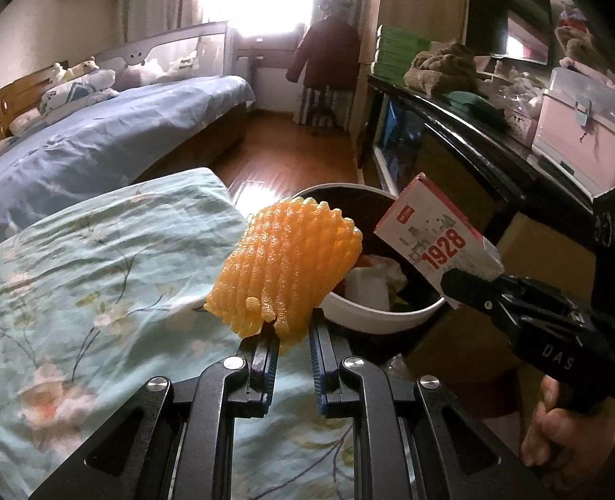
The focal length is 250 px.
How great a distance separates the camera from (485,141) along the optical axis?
266mm

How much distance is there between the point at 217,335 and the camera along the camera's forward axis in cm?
18.6

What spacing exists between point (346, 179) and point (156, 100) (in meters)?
1.137

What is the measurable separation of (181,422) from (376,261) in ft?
1.012

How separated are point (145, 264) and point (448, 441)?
27.8cm

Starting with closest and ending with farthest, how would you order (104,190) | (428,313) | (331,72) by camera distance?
(428,313) < (104,190) < (331,72)

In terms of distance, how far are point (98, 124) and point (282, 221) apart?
773 mm

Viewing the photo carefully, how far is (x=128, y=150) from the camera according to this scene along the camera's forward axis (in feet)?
1.863

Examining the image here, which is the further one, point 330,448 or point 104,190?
point 104,190

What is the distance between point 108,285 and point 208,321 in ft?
0.406

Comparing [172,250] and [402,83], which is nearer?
[172,250]

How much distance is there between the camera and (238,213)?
0.989 feet

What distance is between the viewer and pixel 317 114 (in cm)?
214.6

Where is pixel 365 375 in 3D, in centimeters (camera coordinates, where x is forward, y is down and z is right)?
(7.2, 4.0, 1.9)

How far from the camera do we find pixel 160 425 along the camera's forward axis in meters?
0.047

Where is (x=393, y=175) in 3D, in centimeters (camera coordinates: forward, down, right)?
(82.4, -26.2, 30.4)

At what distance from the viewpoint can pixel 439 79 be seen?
63.9 cm

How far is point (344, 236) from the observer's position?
0.124 m

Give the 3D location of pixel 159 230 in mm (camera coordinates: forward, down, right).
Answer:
(259, -23, -173)

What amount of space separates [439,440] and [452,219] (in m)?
0.119

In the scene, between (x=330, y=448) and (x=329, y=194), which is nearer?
(x=330, y=448)

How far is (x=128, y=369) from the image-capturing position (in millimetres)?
146

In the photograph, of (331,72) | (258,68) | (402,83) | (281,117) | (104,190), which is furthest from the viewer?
(281,117)
